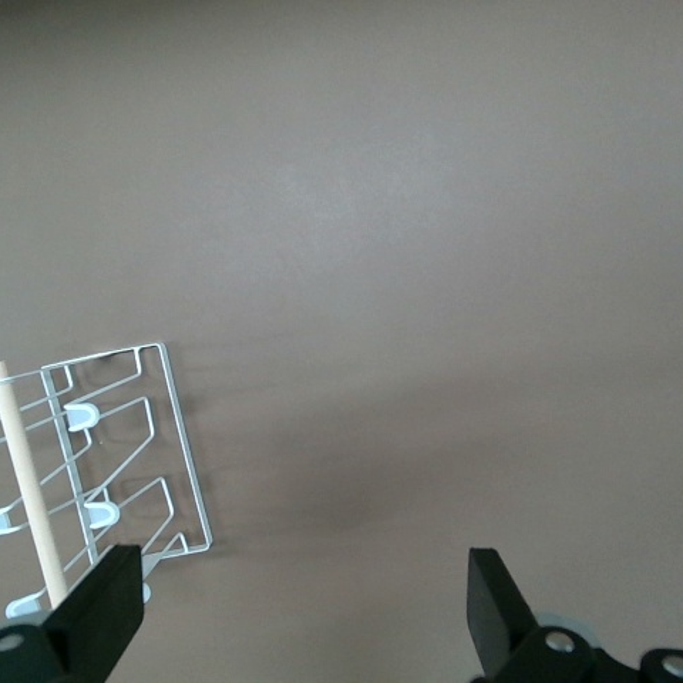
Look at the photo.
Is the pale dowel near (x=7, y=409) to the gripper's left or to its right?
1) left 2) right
1
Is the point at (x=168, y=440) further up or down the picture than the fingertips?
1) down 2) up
2
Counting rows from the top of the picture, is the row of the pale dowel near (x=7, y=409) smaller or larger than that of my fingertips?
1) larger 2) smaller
2
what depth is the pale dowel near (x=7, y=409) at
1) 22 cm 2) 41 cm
2
